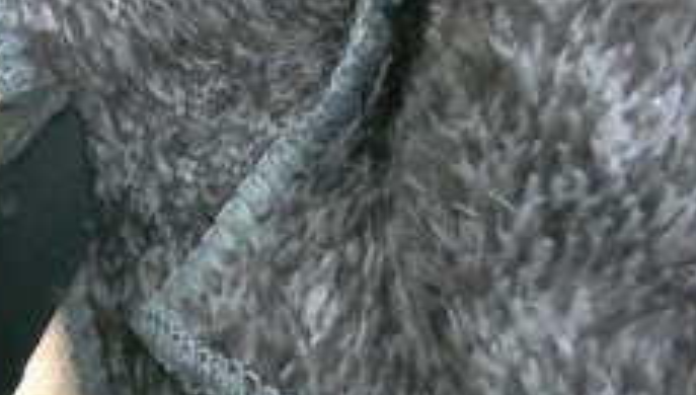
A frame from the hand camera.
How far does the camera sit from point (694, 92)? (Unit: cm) Depth: 6.5 cm.
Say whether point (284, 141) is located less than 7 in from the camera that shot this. yes
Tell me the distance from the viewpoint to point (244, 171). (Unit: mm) Approximately 92 mm.
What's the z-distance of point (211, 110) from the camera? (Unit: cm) Point (211, 110) sits about 9.7 cm away.
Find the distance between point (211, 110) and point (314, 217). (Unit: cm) approx 2.3 cm
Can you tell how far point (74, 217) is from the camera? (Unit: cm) The depth is 8.2 cm.
